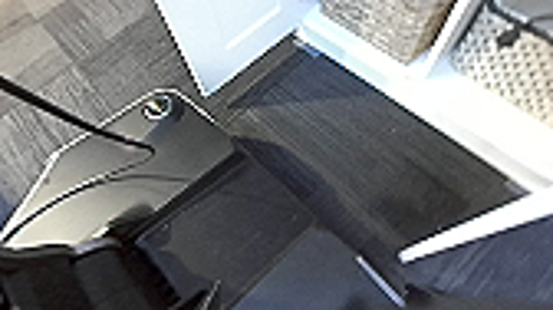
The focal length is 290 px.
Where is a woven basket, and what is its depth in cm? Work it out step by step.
Position in the image: (511, 70)
Endpoints: (498, 94), (533, 38)
Size in the image = sqrt((533 - 498)^2 + (94 - 38)^2) = 66 px
Physical size: about 13.3 cm
Distance = focal length * physical size / size in the image = 290 * 13.3 / 66 = 58.4 cm
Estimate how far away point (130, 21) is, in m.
1.03
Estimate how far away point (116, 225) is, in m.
0.42
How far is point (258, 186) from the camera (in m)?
0.53
